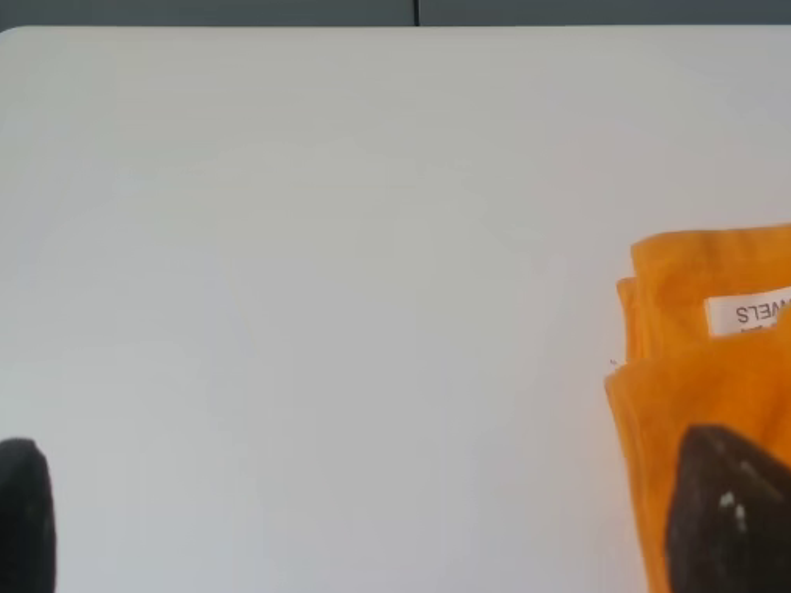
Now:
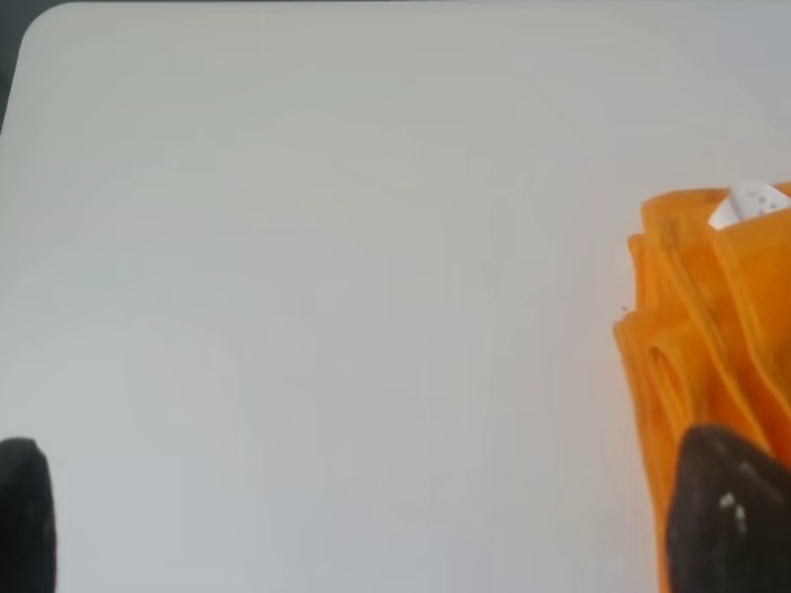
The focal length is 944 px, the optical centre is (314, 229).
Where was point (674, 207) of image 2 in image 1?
[666, 250]
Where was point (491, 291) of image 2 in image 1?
[470, 337]
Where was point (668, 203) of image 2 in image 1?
[659, 245]
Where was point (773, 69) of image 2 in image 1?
[766, 99]
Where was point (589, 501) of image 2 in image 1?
[576, 570]
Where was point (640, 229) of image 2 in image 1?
[631, 272]
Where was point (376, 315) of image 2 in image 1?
[347, 363]
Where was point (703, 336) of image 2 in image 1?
[699, 393]
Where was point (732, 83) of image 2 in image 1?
[724, 114]
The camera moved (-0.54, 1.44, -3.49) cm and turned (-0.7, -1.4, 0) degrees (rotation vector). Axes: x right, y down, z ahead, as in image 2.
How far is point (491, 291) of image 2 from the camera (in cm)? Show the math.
In image 1: (470, 337)
Lens distortion: small
Corrected for the turn = (470, 337) rotated by (0.7, 1.4, 0) degrees = (494, 326)
Disparity in y = 326 - 291 = 35 px
Pixels from centre = 326 - 229 = 97 px
Depth = (focal length * move down - pixels from centre * move ahead) / disparity = (944 * 1.44 - 97 * (-3.49)) / 35 = (1359.36 - (-338.53)) / 35 = 1697.89 / 35 = 48.5 cm
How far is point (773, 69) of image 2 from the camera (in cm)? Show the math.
In image 1: (766, 99)
Lens distortion: small
Corrected for the turn = (766, 99) rotated by (0.7, 1.4, 0) degrees = (796, 86)
Disparity in x = 796 - 773 = 23 px
Pixels from centre = 796 - 314 = 482 px
Depth = (focal length * move right - pixels from centre * move ahead) / disparity = (944 * (-0.54) - 482 * (-3.49)) / 23 = (-509.76 - (-1682.18)) / 23 = 1172.42 / 23 = 51.0 cm
